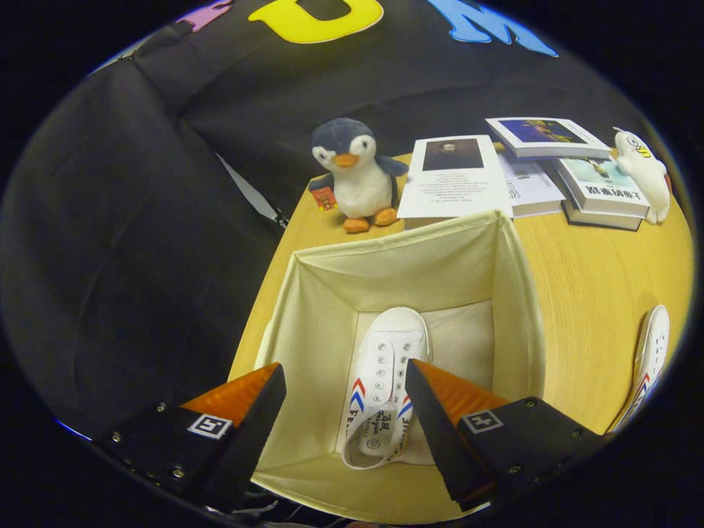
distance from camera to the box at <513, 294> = 14.5cm
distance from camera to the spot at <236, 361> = 42.1cm
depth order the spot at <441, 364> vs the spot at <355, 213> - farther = the spot at <355, 213>
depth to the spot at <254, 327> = 45.4cm
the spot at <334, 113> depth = 55.1cm
